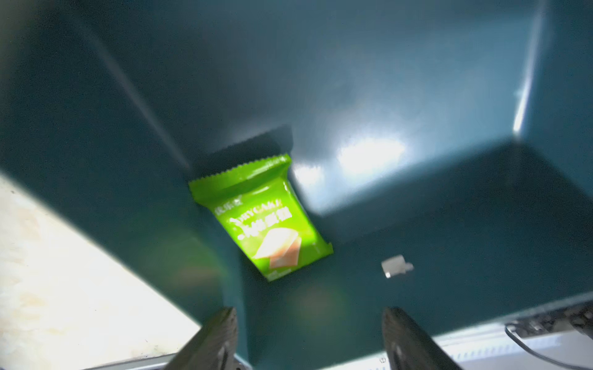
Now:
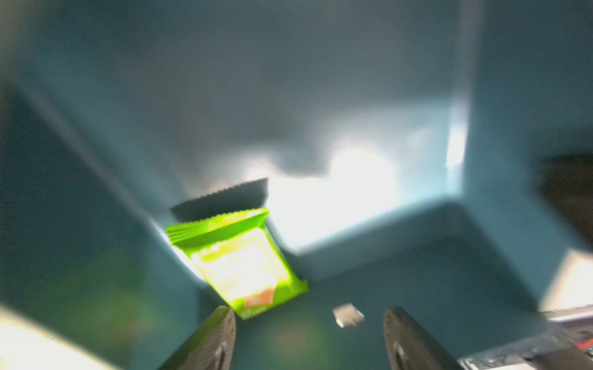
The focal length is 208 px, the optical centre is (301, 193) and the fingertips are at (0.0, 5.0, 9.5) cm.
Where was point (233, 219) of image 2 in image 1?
[255, 169]
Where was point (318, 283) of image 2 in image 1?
[343, 245]
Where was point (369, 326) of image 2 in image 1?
[417, 279]
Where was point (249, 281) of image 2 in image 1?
[273, 239]
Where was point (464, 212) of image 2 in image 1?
[531, 154]
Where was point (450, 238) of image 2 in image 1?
[507, 188]
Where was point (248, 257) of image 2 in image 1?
[271, 213]
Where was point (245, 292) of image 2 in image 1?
[270, 252]
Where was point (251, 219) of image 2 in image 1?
[273, 169]
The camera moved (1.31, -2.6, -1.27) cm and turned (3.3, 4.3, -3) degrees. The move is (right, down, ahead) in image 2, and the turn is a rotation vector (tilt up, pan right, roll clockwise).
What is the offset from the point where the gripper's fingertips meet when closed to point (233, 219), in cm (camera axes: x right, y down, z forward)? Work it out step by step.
Match in image 1: (255, 169)
Lens distortion: small
Without the rotation = (255, 169) rotated by (-3.3, -4.3, 3) degrees = (240, 178)
Disparity in y = 178 - 219 = -41 px
Pixels from centre = 178 - 193 = -15 px
Depth = (focal length × move down - pixels from centre × move ahead) / disparity = (208 × (-2.6) - (-15) × (-1.27)) / (-41) = (-540.8 - 19.05) / (-41) = -559.85 / (-41) = 13.7 cm
Right of the camera = (x - centre x) × depth / focal length = (233 - 301) × 13.7 / 208 = -4.5 cm
Down from the camera = (y - centre y) × depth / focal length = (219 - 193) × 13.7 / 208 = 1.7 cm
From the fingertips = (right, down, depth) - fingertips = (-4.5, 1.7, 13.7) - (0.0, 5.0, 9.5) = (-4.5, -3.3, 4.2) cm
Is that point where the fingertips would close? no
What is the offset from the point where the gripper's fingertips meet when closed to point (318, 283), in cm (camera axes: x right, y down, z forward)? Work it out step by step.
Match in image 1: (343, 245)
Lens distortion: small, but non-square pixels can throw off triangulation
Depth ≈ 18.0 cm
Right of the camera ≈ 1.4 cm
Down from the camera ≈ 7.3 cm
From the fingertips = (right, down, depth) - fingertips = (1.4, 7.3, 18.0) - (0.0, 5.0, 9.5) = (1.4, 2.3, 8.5) cm
Is that point where the fingertips would close? no
